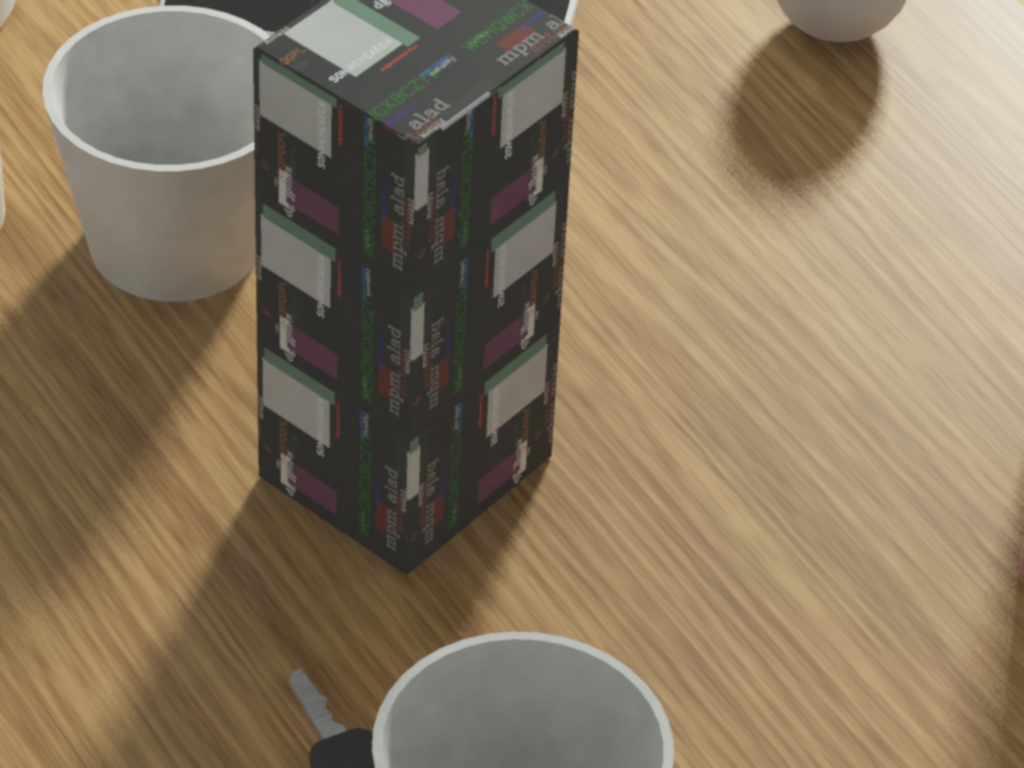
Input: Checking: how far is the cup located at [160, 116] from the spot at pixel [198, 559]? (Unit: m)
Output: 0.20 meters
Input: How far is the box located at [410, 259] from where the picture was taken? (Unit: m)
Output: 1.19 meters
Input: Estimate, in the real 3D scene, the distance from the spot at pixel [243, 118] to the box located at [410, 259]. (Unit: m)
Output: 0.23 meters
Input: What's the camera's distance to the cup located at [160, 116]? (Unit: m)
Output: 1.41 meters
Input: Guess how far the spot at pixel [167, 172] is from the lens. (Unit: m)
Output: 1.33 meters
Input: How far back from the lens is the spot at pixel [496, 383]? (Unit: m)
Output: 1.28 meters
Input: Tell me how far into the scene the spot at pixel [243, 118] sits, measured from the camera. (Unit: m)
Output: 1.40 meters
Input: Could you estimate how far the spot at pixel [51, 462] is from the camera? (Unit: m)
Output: 1.33 meters
